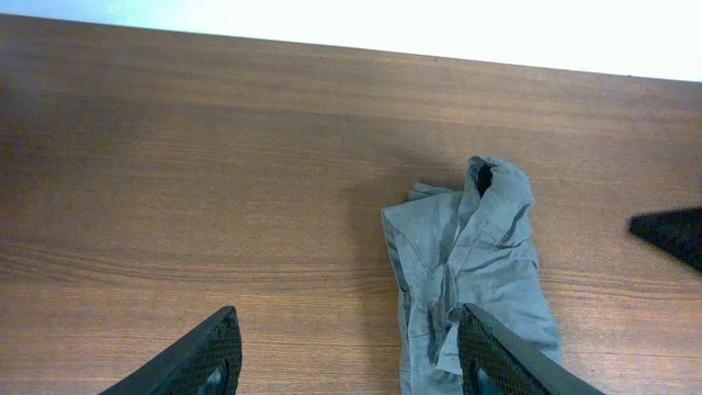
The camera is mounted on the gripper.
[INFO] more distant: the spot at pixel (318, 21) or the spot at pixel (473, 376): The spot at pixel (318, 21)
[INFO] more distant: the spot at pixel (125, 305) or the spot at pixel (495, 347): The spot at pixel (125, 305)
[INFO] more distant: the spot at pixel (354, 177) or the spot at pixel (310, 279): The spot at pixel (354, 177)
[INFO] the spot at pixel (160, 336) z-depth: 0.398 meters
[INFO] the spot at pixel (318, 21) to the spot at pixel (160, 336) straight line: 0.506 meters
